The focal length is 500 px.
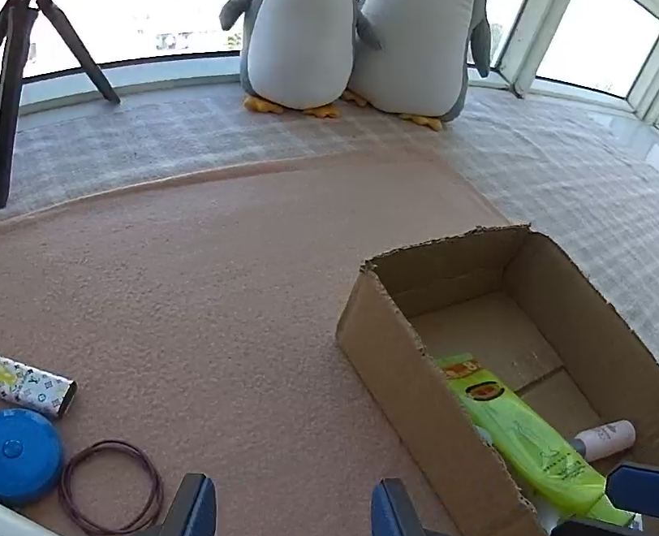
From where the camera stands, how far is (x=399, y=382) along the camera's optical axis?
0.253 m

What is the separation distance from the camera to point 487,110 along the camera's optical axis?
2.392 feet

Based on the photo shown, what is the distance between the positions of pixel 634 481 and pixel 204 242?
0.969 ft

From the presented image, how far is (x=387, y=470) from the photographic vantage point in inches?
9.82

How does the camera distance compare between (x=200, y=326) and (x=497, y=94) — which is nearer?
(x=200, y=326)

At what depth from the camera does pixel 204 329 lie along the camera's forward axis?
0.946 ft

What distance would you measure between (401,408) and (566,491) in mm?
99

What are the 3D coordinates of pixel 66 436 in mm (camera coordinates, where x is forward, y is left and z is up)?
(216, 132, -81)

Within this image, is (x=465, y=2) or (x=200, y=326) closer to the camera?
(x=200, y=326)

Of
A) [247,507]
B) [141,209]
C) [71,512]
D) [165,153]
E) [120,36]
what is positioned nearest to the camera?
[71,512]

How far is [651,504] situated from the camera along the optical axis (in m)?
0.142

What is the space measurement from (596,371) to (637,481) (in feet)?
0.616

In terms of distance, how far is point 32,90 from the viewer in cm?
43.1

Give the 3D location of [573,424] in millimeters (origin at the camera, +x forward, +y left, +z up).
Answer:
(304, -171, -100)

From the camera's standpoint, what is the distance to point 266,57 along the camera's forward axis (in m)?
0.480

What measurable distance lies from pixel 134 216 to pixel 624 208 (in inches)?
25.34

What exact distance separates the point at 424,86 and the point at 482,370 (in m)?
0.381

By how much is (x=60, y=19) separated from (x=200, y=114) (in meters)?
0.180

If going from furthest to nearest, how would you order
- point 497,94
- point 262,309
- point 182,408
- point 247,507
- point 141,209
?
point 497,94, point 141,209, point 262,309, point 182,408, point 247,507

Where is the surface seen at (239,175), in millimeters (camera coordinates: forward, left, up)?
(412, 74, 79)

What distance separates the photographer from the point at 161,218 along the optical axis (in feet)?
1.150

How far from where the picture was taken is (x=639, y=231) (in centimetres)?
60.0

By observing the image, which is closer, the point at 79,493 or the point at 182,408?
the point at 79,493
